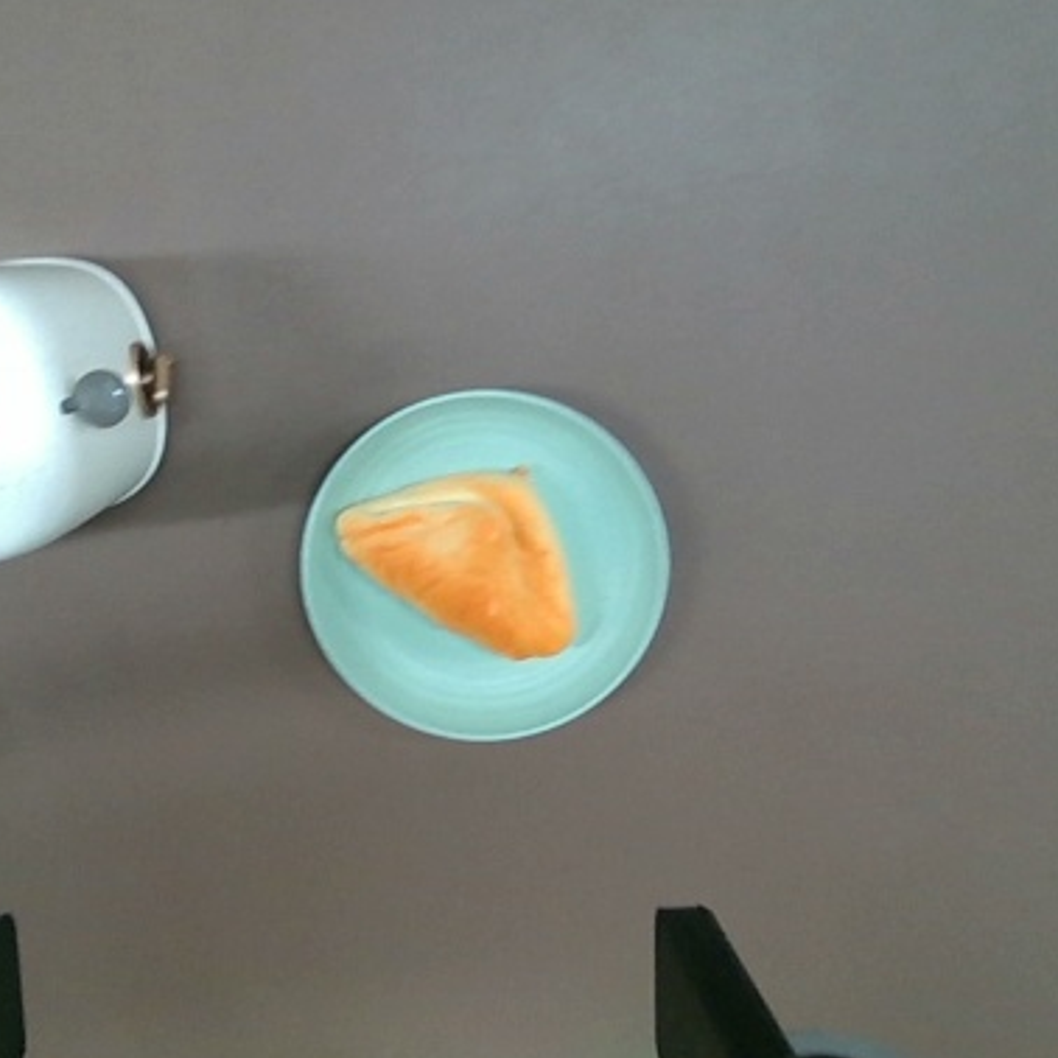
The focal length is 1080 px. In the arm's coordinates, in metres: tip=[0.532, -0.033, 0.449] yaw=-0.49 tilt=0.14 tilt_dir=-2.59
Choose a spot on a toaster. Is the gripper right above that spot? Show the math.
Toaster: at (26, 429)
Spot straight below the gripper: (456, 430)
Error right in the picture ≈ -0.170 m
Error up in the picture ≈ 0.025 m
Picture right, in the arm's axes = (cos(yaw), sin(yaw)) = (cos(-0.49), sin(-0.49)) = (0.882, -0.471)
Picture up, in the arm's axes = (-sin(yaw), cos(yaw)) = (0.471, 0.882)
Move = error right · picture right + error up · picture up = -0.170 · (0.882, -0.471) + 0.025 · (0.471, 0.882) = (-0.138, 0.102) m
Goal = tip + move = (0.532, -0.033) + (-0.138, 0.102) = (0.394, 0.069) m
Length of the move = √((-0.138)² + 0.102²) = 0.172 m
Lined up (within 0.02 m)? 0.172 ≥ 0.02, so no
